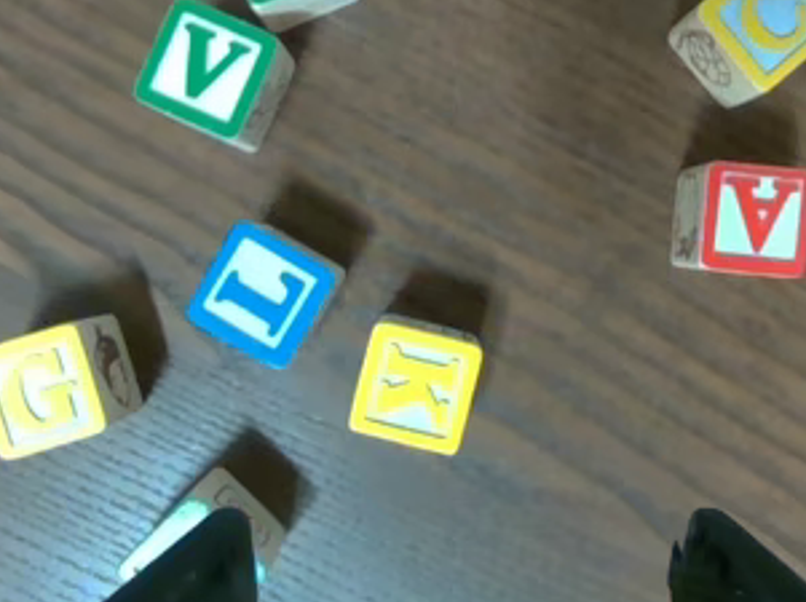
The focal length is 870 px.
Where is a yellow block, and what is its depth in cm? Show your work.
Location: (419, 359)
Opposite edges: (402, 441), (432, 327)
Size in the image = √((432 - 402)² + (441 - 327)²) = 118 px
True size ≈ 3.1 cm
Depth = focal length · true size / size in the image = 870 · 3.1 / 118 = 22.9 cm
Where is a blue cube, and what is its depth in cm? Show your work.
Location: (258, 303)
Opposite edges: (235, 346), (293, 241)
Size in the image = √((293 - 235)² + (346 - 241)²) = 120 px
True size ≈ 3.2 cm
Depth = focal length · true size / size in the image = 870 · 3.2 / 120 = 23.2 cm
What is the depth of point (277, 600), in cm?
26.0
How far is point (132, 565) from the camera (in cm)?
23.1
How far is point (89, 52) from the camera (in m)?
0.258
